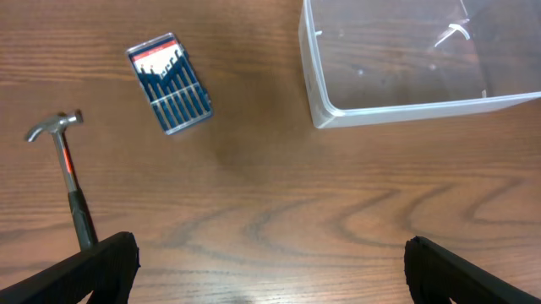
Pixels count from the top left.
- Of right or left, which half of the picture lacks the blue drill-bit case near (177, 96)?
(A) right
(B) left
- A
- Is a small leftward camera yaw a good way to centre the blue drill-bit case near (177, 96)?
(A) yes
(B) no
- A
